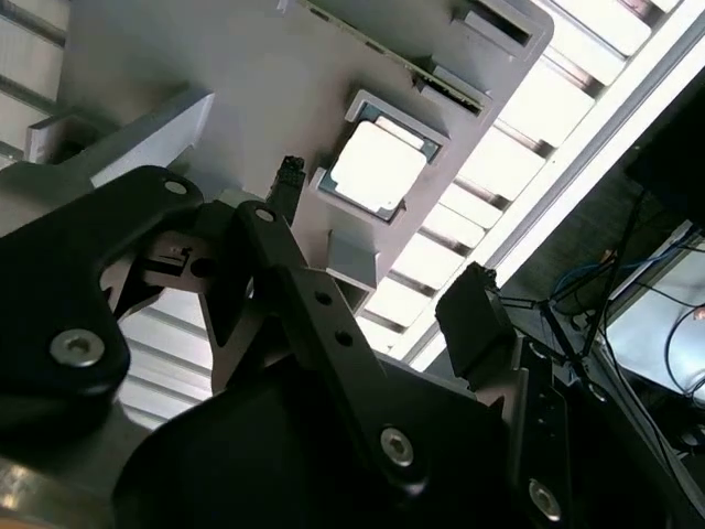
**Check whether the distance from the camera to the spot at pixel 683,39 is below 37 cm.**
Yes

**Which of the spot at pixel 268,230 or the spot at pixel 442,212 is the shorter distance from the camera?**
spot at pixel 268,230

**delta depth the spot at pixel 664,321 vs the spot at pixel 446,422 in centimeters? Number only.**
113.5

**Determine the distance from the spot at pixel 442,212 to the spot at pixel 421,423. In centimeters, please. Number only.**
22.2

